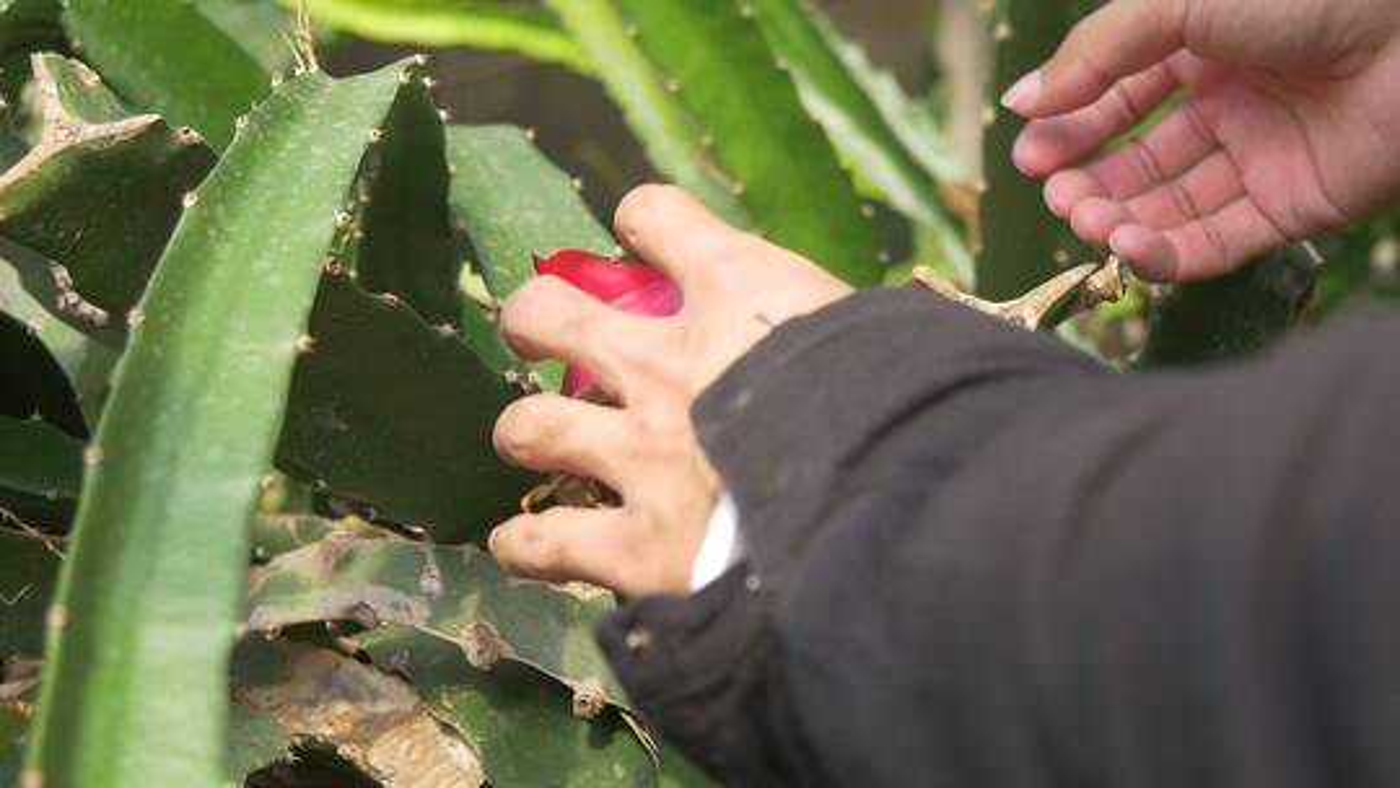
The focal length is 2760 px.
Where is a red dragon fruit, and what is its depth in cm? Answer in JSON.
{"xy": [613, 294], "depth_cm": 81.3}
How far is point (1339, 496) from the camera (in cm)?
55.8
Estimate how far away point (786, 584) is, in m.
0.647
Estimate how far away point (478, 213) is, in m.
1.017
